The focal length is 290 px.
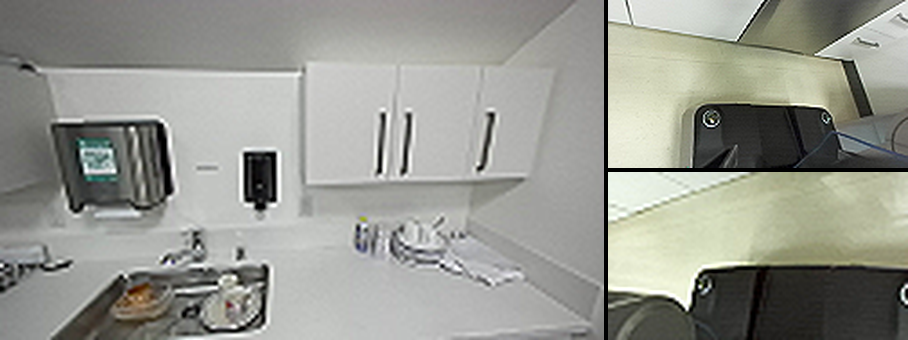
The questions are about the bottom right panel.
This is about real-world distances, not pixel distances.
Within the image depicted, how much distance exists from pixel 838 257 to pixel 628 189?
0.90m

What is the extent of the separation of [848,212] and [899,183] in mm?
158

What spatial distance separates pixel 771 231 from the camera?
3.596ft

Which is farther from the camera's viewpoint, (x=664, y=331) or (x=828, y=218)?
(x=828, y=218)

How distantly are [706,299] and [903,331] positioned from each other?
503 millimetres

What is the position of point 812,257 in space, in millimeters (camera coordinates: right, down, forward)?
(176, 4, 985)

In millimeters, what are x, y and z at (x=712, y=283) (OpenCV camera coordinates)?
(-134, 80, 852)

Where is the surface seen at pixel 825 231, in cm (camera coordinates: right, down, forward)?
(21.6, -8.0, 97.7)

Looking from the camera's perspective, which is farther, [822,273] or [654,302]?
[822,273]

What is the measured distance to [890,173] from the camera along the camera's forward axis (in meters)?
0.90

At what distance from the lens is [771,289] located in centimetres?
79.3

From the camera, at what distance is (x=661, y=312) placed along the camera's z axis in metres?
0.29

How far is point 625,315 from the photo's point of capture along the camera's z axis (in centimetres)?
26.6

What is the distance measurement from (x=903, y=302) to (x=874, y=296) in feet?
0.16

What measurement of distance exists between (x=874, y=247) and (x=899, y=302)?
1.122 feet

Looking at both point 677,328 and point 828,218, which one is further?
point 828,218

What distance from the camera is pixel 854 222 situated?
93.3 cm

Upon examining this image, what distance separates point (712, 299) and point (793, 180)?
0.54 meters

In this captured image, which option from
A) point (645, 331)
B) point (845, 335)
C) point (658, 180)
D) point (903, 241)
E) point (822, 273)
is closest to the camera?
point (645, 331)

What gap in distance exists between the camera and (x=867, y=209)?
3.018ft

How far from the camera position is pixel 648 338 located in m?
0.28

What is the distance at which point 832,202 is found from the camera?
0.98 m

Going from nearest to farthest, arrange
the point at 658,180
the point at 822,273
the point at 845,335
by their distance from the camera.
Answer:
the point at 845,335
the point at 822,273
the point at 658,180
